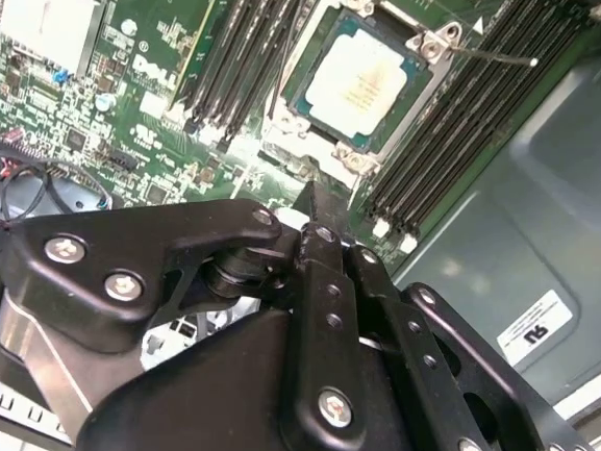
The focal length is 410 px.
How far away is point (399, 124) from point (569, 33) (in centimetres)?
9.2

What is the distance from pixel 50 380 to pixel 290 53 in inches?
7.85

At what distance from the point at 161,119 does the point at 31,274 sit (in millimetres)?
199

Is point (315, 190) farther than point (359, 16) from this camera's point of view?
No

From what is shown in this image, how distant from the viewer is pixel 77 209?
29.3 cm

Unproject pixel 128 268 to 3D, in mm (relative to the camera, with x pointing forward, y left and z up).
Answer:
(75, 32, -8)

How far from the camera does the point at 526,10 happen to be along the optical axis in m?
0.206

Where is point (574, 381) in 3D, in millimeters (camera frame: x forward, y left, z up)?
(135, -89, -51)

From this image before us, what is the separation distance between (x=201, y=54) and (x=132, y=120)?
0.221 feet

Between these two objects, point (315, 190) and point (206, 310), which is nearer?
point (206, 310)

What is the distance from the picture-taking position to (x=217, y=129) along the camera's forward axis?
0.768ft

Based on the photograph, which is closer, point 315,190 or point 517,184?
point 315,190

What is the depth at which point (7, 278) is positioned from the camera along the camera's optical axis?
0.226 feet

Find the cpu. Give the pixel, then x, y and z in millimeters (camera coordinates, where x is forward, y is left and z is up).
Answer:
(365, 77), at (220, -34, 78)

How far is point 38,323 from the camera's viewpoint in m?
0.068

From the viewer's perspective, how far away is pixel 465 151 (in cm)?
24.1

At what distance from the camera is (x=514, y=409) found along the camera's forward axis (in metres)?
0.096

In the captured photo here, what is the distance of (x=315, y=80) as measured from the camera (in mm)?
221
